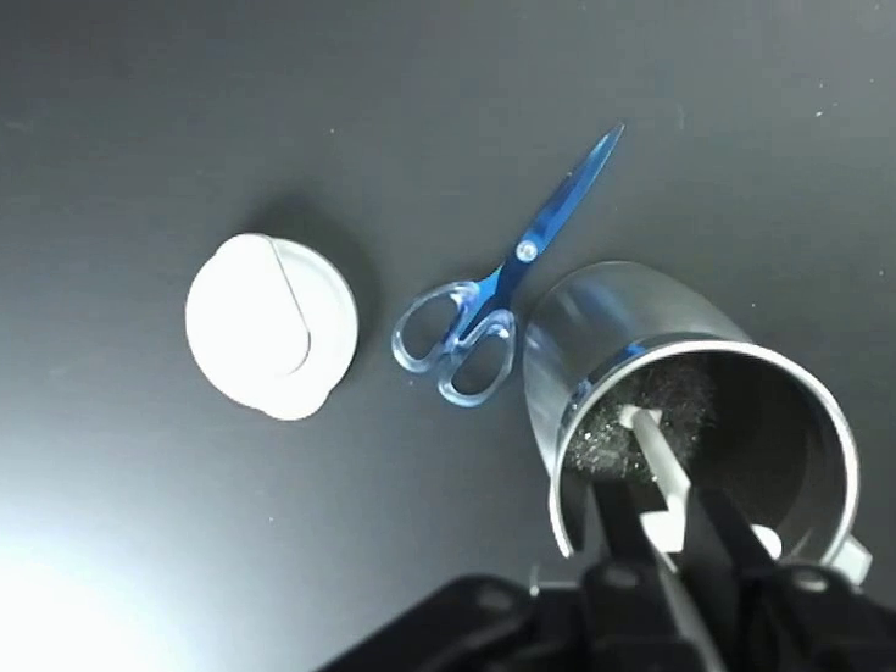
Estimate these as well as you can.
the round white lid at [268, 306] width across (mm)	87
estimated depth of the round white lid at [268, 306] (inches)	17.8
